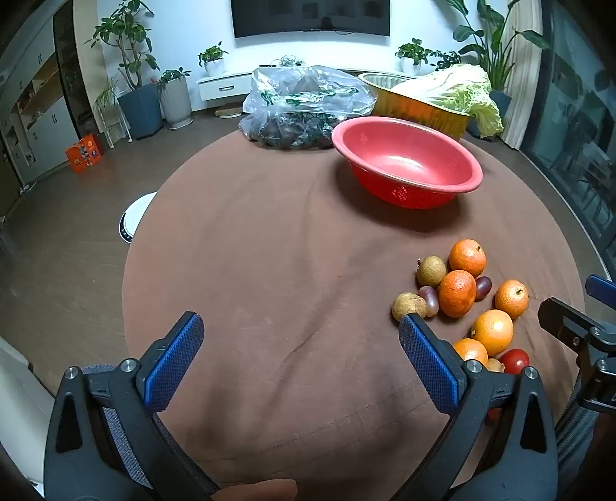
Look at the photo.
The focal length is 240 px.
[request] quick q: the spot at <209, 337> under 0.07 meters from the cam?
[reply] No.
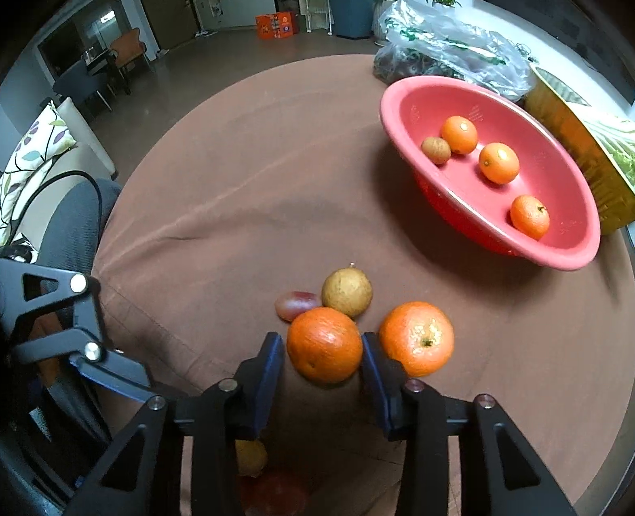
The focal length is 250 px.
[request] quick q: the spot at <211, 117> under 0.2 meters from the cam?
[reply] No.
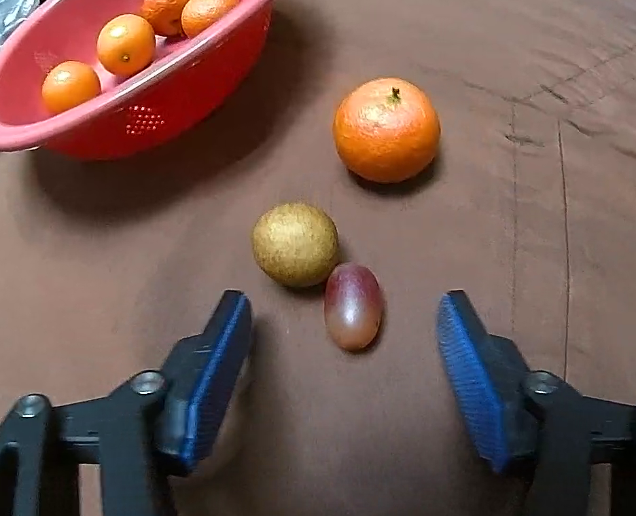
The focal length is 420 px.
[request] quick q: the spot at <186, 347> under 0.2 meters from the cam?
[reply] Yes.
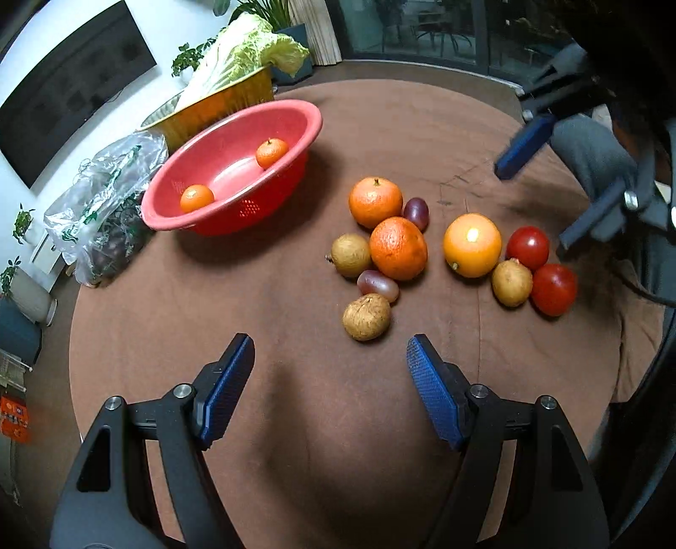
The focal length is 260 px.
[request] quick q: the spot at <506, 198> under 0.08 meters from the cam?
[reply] No.
